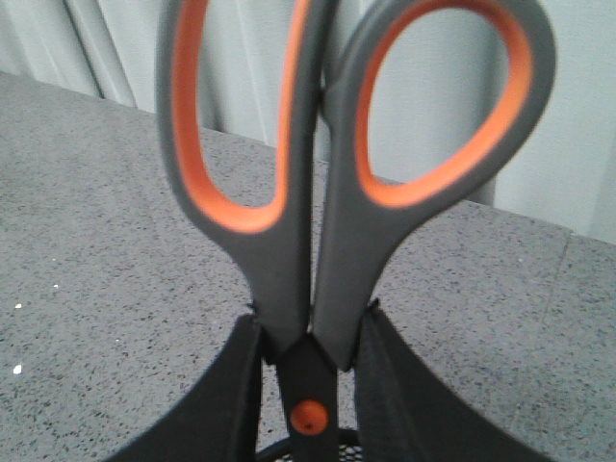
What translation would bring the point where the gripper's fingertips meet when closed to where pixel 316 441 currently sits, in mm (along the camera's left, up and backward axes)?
(0, -25, -6)

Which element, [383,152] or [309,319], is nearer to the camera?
[309,319]

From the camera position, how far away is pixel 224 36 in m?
0.47

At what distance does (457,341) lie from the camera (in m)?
0.29

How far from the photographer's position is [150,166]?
0.48m

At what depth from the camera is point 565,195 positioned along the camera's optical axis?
356 mm

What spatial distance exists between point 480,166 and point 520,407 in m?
0.22

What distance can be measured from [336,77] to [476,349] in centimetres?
24.7

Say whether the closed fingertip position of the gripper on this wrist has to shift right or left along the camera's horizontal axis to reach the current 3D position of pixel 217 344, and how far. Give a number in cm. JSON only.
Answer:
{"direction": "left", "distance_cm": 6.2}

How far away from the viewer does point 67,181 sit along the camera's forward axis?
0.47m

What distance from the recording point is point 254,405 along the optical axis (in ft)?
0.30

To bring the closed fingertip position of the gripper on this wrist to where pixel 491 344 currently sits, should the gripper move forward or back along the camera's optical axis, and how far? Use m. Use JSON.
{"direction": "forward", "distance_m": 0.175}

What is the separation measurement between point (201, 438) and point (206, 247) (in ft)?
1.06

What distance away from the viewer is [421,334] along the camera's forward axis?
0.988 feet

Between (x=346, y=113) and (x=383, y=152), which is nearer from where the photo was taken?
(x=346, y=113)

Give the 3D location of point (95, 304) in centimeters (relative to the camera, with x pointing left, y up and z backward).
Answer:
(15.5, -6.0, -34.1)

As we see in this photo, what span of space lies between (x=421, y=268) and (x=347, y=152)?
27.0cm

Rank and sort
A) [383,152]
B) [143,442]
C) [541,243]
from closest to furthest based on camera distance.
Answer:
[143,442]
[541,243]
[383,152]

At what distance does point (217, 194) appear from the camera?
0.317 feet

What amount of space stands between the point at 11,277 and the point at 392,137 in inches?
12.86

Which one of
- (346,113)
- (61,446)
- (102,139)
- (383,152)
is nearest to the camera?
(346,113)

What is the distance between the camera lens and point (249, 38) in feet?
1.33

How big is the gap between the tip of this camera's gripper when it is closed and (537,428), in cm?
19.4

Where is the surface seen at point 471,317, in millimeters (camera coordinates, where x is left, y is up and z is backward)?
(-104, -63, -309)

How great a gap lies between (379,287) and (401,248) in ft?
0.14

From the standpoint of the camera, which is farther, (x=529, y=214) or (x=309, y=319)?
(x=529, y=214)

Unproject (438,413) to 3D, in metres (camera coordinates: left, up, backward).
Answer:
(-0.019, -0.029, -0.071)
